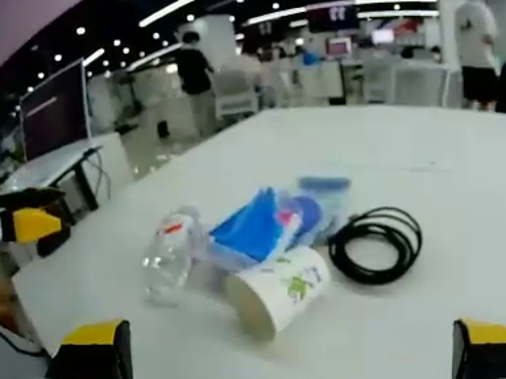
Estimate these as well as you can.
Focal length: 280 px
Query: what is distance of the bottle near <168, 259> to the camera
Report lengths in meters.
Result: ~0.306 m.
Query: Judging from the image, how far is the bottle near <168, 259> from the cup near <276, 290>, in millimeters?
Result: ~160 mm.
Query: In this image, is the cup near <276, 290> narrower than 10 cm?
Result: Yes.
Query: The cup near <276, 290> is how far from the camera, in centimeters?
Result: ~21.6 cm.
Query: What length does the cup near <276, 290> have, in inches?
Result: ~3.6 in.
